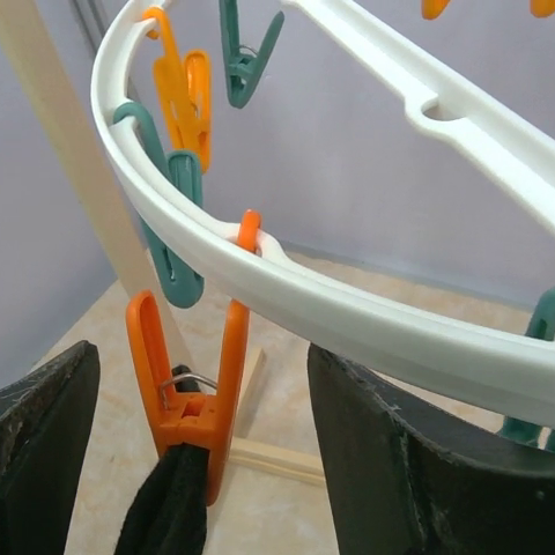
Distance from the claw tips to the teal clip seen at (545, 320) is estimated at 8.8 centimetres.
